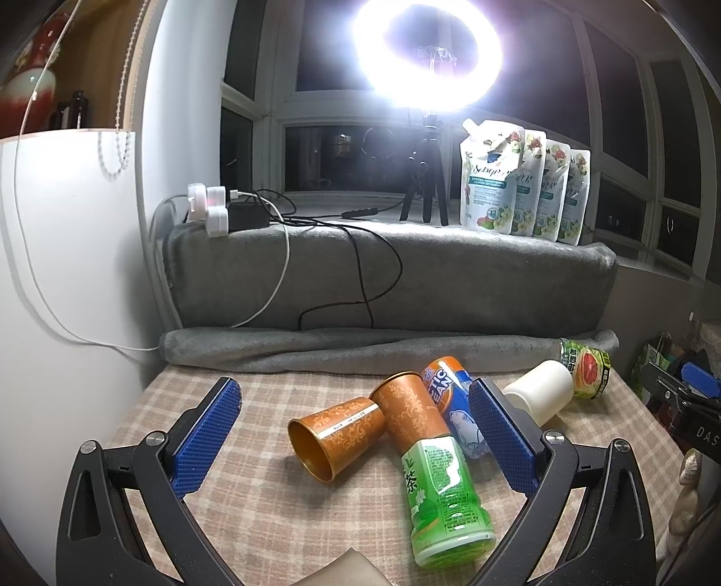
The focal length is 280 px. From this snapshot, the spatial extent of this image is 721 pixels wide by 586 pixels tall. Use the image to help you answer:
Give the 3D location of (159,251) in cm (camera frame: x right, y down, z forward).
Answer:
(-31.7, -7.8, 36.2)

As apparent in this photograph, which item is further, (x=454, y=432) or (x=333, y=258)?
(x=333, y=258)

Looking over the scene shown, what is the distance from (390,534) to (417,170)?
46.8cm

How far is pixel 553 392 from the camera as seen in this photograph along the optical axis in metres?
0.26

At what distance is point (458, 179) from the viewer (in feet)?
3.42

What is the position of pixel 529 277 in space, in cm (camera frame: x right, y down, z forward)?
(27.3, -3.5, 37.3)

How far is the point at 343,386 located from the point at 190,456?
0.31 m

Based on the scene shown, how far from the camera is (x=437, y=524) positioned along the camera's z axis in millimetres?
143

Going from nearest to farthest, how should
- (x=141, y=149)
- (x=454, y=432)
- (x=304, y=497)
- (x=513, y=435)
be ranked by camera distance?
(x=513, y=435), (x=304, y=497), (x=454, y=432), (x=141, y=149)

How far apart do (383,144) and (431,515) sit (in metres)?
1.15

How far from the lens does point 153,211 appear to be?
371 millimetres

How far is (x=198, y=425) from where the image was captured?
0.07 m

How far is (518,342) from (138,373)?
62.4cm

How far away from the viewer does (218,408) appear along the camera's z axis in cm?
8.7

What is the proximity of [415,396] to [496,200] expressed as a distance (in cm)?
37.7

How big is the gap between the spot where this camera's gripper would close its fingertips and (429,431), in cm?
15.7

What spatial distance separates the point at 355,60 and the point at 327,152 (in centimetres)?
42.6

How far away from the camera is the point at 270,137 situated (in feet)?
2.99

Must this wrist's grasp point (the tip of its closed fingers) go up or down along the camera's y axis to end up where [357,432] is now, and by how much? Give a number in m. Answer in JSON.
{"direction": "down", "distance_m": 0.089}

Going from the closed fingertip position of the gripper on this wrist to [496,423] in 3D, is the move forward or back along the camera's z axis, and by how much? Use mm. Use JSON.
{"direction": "back", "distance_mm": 49}

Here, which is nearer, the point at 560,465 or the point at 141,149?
the point at 560,465

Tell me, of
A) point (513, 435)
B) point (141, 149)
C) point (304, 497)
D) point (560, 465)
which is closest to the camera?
point (560, 465)

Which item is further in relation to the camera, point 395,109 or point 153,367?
point 395,109

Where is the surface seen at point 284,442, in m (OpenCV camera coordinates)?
(-0.079, 0.159, 0.273)

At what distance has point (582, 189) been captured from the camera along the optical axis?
410 mm

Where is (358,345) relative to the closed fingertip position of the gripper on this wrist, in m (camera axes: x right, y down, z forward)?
(0.005, 0.031, 0.262)

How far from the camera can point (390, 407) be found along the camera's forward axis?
0.27 metres
